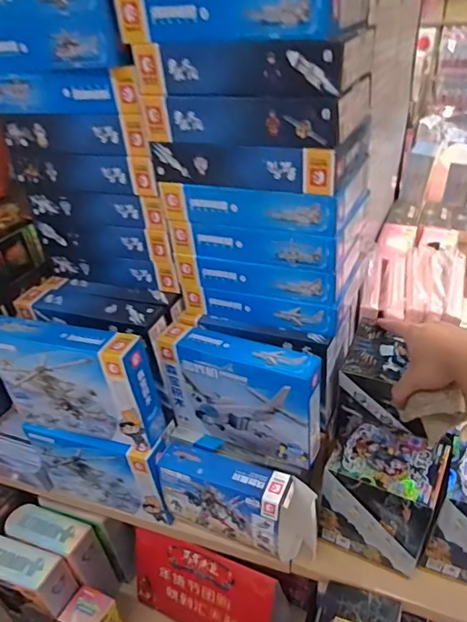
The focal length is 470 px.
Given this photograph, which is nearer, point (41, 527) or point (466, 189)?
point (41, 527)

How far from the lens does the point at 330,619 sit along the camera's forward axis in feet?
1.768

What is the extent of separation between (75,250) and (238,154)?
28.7cm

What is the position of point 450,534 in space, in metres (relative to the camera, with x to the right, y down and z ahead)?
(0.261, 0.269, 0.522)

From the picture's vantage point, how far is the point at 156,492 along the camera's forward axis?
637 millimetres

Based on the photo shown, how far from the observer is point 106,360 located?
540 mm

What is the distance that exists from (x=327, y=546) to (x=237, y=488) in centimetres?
15.8

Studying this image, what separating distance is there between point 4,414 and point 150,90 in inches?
23.55

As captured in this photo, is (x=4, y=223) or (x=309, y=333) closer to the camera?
(x=309, y=333)

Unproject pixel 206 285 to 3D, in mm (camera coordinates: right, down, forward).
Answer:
(-33, -29, 607)

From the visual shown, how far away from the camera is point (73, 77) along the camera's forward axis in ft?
1.778

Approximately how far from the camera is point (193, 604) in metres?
0.817

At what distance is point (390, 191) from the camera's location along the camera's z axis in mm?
1119

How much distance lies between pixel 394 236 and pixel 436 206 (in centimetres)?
19.9

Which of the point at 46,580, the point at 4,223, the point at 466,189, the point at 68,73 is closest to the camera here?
the point at 68,73

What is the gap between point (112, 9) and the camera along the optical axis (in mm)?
493

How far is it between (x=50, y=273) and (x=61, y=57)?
11.22 inches

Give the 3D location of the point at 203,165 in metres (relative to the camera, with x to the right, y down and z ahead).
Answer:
(-0.030, -0.152, 0.528)

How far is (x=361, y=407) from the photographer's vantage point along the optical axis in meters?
0.596

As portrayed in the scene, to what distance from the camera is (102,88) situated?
0.540 m

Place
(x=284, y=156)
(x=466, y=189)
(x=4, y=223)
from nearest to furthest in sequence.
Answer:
(x=284, y=156) → (x=4, y=223) → (x=466, y=189)

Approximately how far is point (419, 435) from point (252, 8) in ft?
1.602
